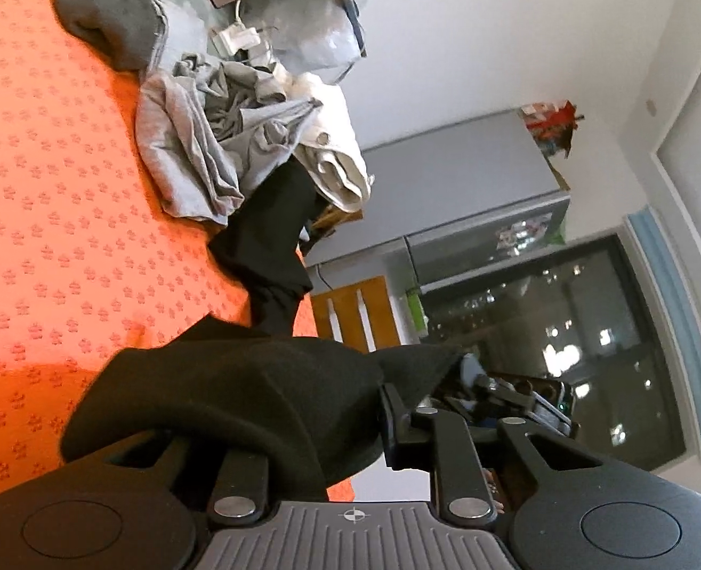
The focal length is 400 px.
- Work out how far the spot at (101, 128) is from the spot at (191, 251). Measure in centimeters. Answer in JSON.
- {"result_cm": 18}
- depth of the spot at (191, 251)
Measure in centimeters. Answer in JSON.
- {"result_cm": 42}
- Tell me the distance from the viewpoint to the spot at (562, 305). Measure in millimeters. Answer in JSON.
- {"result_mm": 1954}
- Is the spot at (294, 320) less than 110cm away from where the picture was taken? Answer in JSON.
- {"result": true}
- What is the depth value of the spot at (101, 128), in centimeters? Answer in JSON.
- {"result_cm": 30}
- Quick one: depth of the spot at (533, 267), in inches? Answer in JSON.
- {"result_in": 81}
